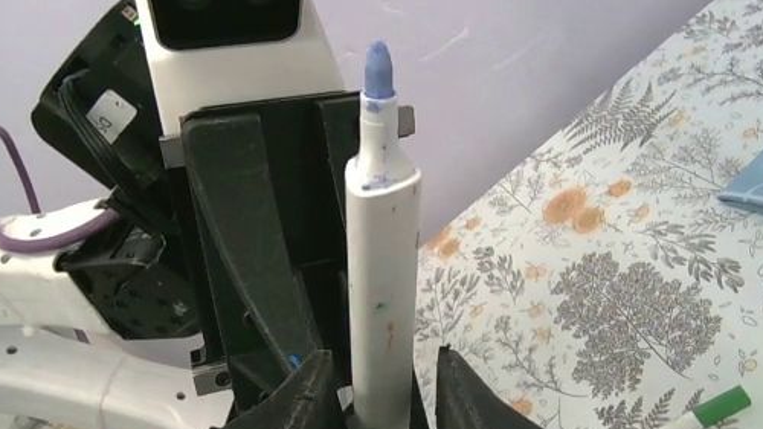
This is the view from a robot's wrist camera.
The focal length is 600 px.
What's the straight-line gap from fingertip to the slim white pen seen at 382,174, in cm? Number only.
5.6
